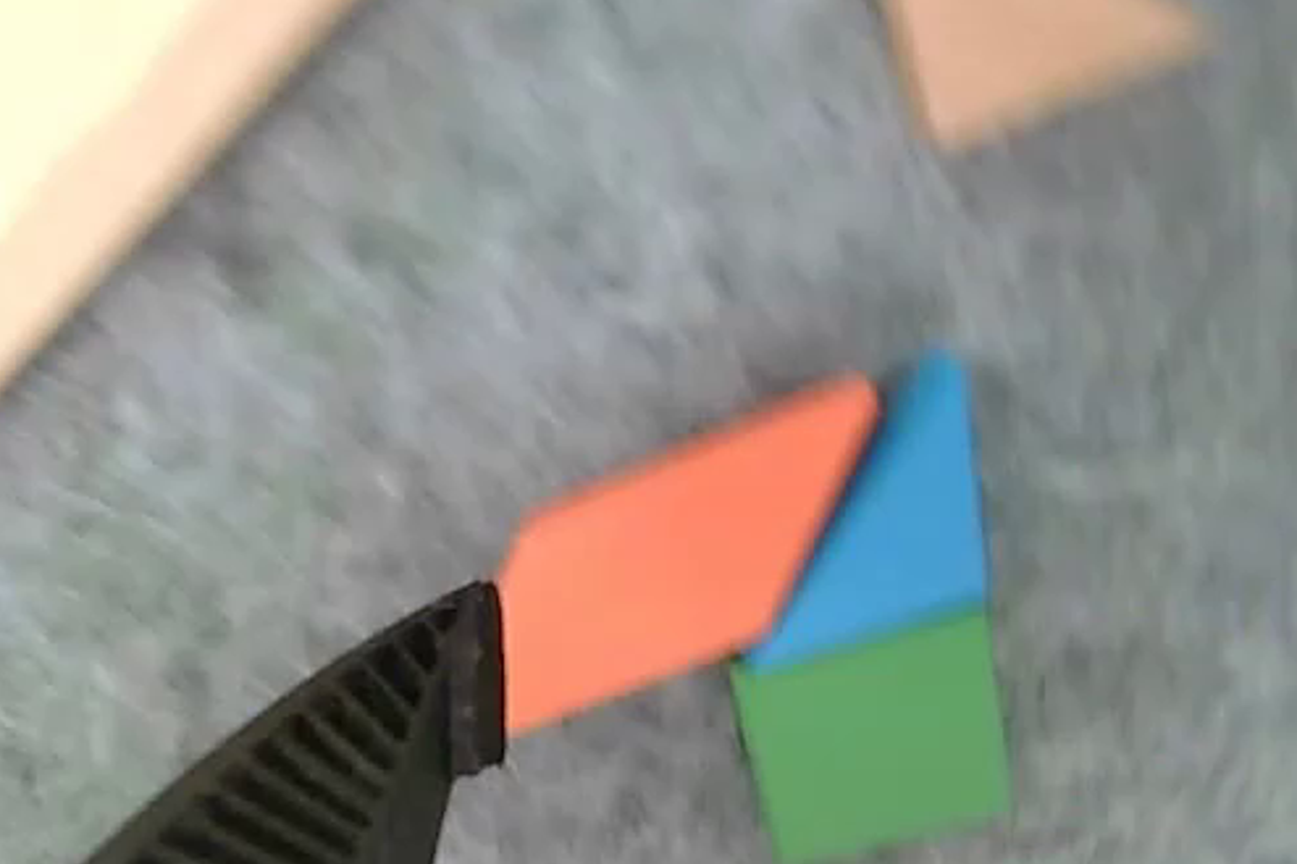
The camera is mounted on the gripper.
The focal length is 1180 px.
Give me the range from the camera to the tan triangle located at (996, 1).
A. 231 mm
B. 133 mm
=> B.
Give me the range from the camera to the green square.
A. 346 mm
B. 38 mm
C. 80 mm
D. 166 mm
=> D.
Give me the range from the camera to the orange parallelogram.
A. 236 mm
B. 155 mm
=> B.
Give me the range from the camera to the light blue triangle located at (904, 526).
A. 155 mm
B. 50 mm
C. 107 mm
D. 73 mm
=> A.
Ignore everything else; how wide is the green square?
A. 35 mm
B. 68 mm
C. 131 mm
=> A.
